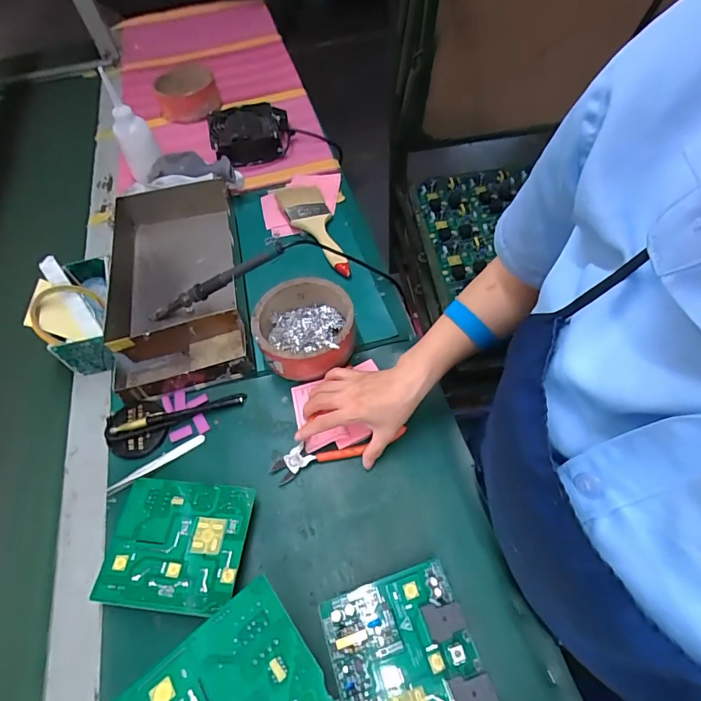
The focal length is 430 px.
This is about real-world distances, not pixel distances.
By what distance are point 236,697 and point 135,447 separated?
0.315 metres

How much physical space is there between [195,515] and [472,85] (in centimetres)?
104.5

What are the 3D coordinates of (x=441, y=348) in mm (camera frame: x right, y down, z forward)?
(92, -2, 436)

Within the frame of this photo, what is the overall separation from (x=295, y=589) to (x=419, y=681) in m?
0.133

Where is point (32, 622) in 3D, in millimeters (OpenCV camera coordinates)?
(-356, 303, 483)

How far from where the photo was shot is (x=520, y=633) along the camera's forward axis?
391 mm

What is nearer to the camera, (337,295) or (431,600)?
(431,600)

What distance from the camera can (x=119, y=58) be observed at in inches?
40.87

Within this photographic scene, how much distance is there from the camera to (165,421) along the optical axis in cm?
50.4

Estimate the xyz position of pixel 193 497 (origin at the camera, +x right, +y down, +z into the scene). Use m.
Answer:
(-0.161, 0.150, 0.444)

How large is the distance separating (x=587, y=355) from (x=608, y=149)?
0.328ft

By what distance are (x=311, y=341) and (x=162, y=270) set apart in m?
0.266

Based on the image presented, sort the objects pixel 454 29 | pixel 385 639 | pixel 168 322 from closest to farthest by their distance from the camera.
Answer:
pixel 385 639
pixel 168 322
pixel 454 29

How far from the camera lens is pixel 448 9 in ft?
2.630

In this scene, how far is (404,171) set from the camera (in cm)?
116.8

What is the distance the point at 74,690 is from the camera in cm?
37.9

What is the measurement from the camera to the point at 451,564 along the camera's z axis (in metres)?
0.421

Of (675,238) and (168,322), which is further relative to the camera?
(168,322)

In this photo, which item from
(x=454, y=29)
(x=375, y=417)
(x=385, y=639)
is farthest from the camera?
(x=454, y=29)

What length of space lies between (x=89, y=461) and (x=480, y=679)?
0.441m

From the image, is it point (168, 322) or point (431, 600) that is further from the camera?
point (168, 322)

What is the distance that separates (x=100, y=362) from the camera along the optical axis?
54.2cm

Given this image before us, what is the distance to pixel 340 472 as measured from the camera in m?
0.471
